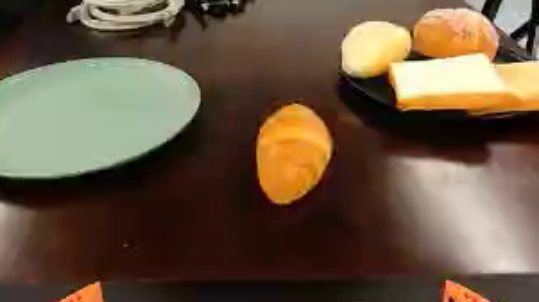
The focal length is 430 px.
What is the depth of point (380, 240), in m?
0.33
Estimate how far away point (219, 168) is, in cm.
40.2
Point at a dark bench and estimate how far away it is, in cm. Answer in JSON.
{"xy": [398, 213], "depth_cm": 35.7}
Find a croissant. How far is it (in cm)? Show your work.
Position in the image: (294, 154)
Opposite edges: (256, 154), (332, 154)
Apparent size = 332 - 256 = 76 px
Real size ≈ 6.5 cm
Distance = focal length · real size / apparent size = 430 · 6.5 / 76 = 36.8 cm
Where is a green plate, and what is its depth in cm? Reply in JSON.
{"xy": [76, 117], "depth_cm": 46.7}
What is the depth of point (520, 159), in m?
0.42
